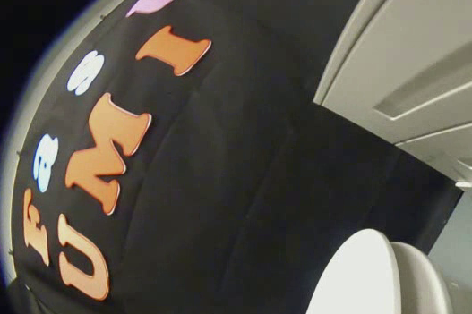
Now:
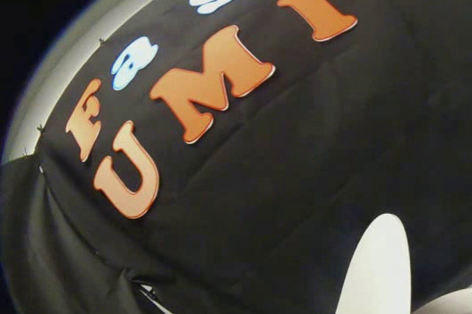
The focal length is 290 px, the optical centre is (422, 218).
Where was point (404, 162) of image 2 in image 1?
[299, 153]
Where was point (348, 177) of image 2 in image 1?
[254, 187]
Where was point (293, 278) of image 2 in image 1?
[254, 301]
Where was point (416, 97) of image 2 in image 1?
[284, 89]
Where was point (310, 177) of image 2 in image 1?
[221, 200]
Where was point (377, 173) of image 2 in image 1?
[278, 173]
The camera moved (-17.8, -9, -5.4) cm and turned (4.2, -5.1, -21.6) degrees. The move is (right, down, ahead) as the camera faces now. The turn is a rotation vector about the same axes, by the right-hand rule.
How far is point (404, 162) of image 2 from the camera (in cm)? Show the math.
Same point in image 1: (299, 153)
Lens distortion: too large to triangulate
Depth by eye ≈ 107.2 cm
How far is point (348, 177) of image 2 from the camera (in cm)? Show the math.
Same point in image 1: (254, 187)
Lens distortion: too large to triangulate
Depth by eye ≈ 102.4 cm
